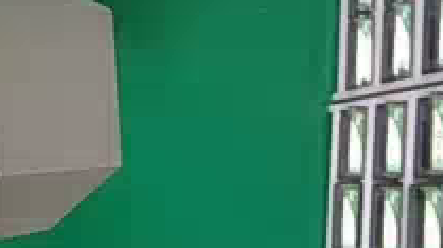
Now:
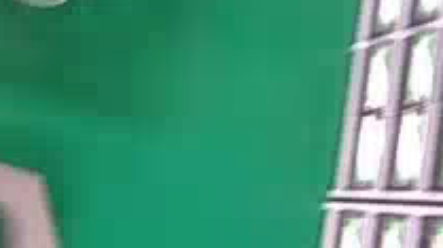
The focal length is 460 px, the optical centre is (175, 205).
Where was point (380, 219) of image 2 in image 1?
[380, 110]
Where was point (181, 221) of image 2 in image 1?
[196, 129]
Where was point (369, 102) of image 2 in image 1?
[361, 2]
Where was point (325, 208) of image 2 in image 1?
[330, 110]
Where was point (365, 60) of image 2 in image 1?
out of view
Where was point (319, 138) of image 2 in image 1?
[315, 46]
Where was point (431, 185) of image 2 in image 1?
[424, 69]
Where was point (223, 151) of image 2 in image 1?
[227, 63]
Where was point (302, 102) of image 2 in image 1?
[295, 12]
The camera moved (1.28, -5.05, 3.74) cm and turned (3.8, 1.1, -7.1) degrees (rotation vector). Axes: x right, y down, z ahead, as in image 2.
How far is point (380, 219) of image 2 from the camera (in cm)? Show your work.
Same point in image 1: (380, 110)
Lens distortion: small
With the camera's turn undone = (380, 110) rotated by (-3.8, -1.1, 7.1) degrees = (376, 167)
Disparity in y = 167 - 219 = -52 px
Pixels from centre = 167 - 205 = -38 px
Depth = (focal length * move down - pixels from centre * move ahead) / disparity = (460 * (-5.05) - (-38) * 3.74) / (-52) = (-2323 - (-142.12)) / (-52) = -2180.88 / (-52) = 41.9 cm
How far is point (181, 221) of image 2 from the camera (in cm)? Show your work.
Same point in image 1: (196, 129)
Lens distortion: small
With the camera's turn undone = (196, 129) rotated by (-3.8, -1.1, 7.1) degrees = (194, 163)
Disparity in y = 163 - 221 = -58 px
Pixels from centre = 163 - 205 = -42 px
Depth = (focal length * move down - pixels from centre * move ahead) / disparity = (460 * (-5.05) - (-42) * 3.74) / (-58) = (-2323 - (-157.08)) / (-58) = -2165.92 / (-58) = 37.3 cm
